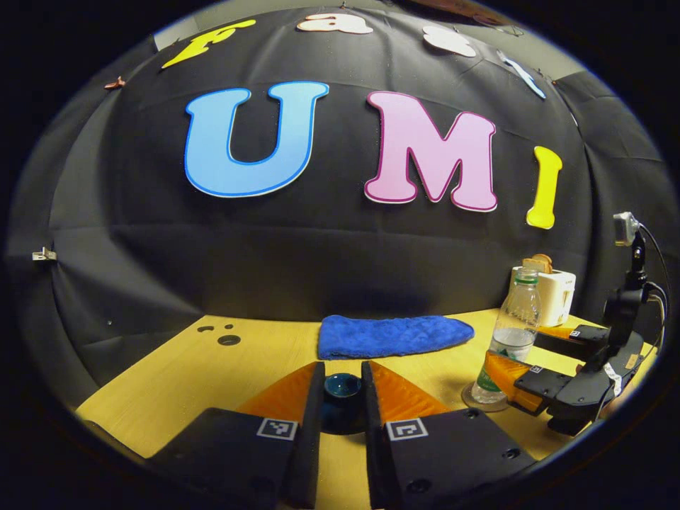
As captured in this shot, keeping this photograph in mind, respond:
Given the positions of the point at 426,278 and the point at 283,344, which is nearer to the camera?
the point at 283,344

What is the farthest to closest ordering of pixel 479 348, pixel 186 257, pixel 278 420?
pixel 186 257, pixel 479 348, pixel 278 420

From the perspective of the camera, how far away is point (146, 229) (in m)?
0.385

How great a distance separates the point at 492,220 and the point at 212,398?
72.1 centimetres

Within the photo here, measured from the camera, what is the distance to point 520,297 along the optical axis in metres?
0.189

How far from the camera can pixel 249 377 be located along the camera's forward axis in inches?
11.97

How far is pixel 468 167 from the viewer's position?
1.419ft

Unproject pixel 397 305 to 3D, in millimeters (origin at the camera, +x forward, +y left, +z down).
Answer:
(532, -144, 143)

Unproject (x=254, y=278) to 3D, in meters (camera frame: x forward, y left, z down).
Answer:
(0.485, 0.195, 0.060)

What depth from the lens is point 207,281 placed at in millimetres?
479

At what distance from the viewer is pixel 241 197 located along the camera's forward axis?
402mm

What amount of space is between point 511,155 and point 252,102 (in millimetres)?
658

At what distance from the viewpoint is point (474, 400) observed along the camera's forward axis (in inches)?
8.24

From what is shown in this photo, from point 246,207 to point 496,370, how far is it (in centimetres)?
49.4

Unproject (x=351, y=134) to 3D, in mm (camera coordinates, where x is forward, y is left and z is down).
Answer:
(399, -25, -282)

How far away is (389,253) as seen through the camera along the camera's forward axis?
0.480m

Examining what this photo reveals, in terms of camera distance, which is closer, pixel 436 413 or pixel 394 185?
pixel 436 413

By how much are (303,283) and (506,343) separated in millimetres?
417

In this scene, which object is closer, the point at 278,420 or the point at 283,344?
the point at 278,420

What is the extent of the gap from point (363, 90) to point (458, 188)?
0.337m

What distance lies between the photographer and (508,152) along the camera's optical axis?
0.416 m

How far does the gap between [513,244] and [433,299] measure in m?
0.311

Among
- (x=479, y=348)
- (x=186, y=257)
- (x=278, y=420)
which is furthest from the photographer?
(x=186, y=257)
